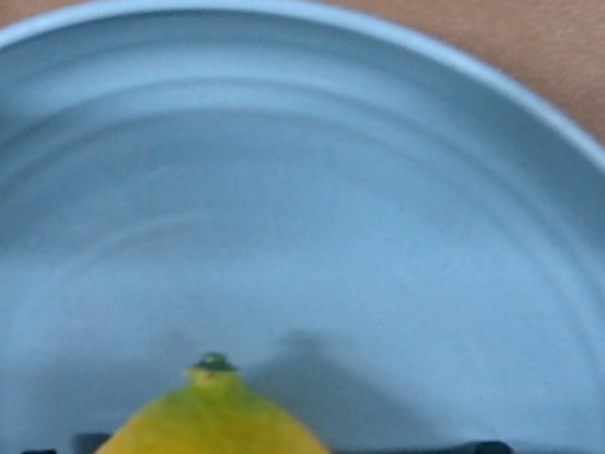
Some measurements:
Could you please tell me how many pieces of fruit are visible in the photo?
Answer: There is one piece of fruit visible.
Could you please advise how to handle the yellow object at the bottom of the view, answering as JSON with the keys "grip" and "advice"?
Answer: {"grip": "gentle", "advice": "Hold it around its rounded sides with light, even pressure, and avoid pulling on the stem end."}
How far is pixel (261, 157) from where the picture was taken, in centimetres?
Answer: 13.1 centimetres from the camera.
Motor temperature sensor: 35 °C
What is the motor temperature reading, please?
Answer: It is 35 °C.
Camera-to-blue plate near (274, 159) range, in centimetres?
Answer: It's about 13.1 centimetres away.
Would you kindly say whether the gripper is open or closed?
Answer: The gripper looks open, with its dark tips set well apart at the bottom edge.
